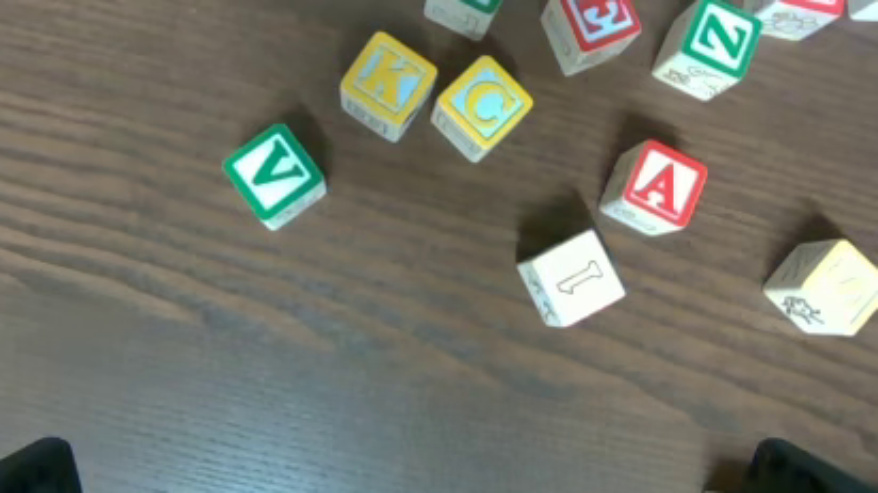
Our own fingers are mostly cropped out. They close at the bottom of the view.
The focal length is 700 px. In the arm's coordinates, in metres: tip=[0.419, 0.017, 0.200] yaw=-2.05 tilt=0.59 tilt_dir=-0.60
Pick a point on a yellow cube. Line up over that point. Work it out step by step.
Yellow cube: pixel (482, 105)
Spot straight below the gripper: (362, 377)
Gap right in the picture ≈ 0.046 m
Gap up in the picture ≈ 0.112 m
Picture right, in the arm's axes = (cos(yaw), sin(yaw)) = (cos(-2.05), sin(-2.05)) = (-0.461, -0.887)
Picture up, in the arm's axes = (-sin(yaw), cos(yaw)) = (0.887, -0.461)
Move = gap right × picture right + gap up × picture up = 0.046 × (-0.461, -0.887) + 0.112 × (0.887, -0.461) = (0.078, -0.092) m
Goal = tip + move = (0.419, 0.017) + (0.078, -0.092) = (0.497, -0.075) m
Length of the move = √(0.078² + (-0.092)²) = 0.121 m
Lined up already (within 0.02 m)? 0.121 ≥ 0.02, so no
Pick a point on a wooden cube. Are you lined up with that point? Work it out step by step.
Wooden cube: pixel (830, 289)
Spot straight below the gripper: (362, 377)
Gap right in the picture ≈ 0.192 m
Gap up in the picture ≈ 0.039 m
Picture right, in the arm's axes = (cos(yaw), sin(yaw)) = (cos(-2.05), sin(-2.05)) = (-0.461, -0.887)
Picture up, in the arm's axes = (-sin(yaw), cos(yaw)) = (0.887, -0.461)
Move = gap right × picture right + gap up × picture up = 0.192 × (-0.461, -0.887) + 0.039 × (0.887, -0.461) = (-0.054, -0.188) m
Goal = tip + move = (0.419, 0.017) + (-0.054, -0.188) = (0.365, -0.171) m
Length of the move = √((-0.054)² + (-0.188)²) = 0.196 m
Lined up (within 0.02 m)? 0.196 ≥ 0.02, so no
